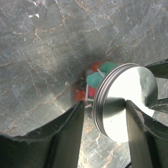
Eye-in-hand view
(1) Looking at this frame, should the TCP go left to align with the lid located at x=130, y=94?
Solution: No.
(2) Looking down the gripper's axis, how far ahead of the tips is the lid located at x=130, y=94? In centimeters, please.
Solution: About 0.6 centimeters.
